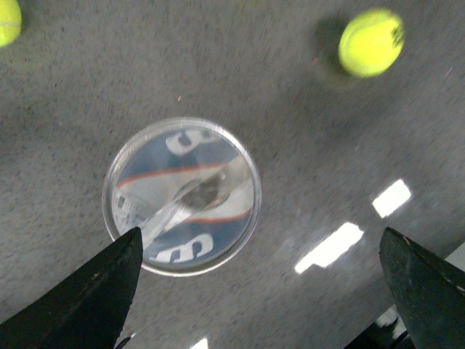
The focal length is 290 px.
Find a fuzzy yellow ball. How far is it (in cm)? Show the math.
Pixel: (372, 40)
Edge pixels: (348, 25), (395, 60)
Size in the image = √((395 - 348)² + (60 - 25)²) = 59 px
True size ≈ 6.5 cm
Depth = focal length · true size / size in the image = 290 · 6.5 / 59 = 31.9 cm
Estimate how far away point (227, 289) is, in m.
0.35
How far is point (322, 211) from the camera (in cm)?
36.4
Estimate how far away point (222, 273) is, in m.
0.35
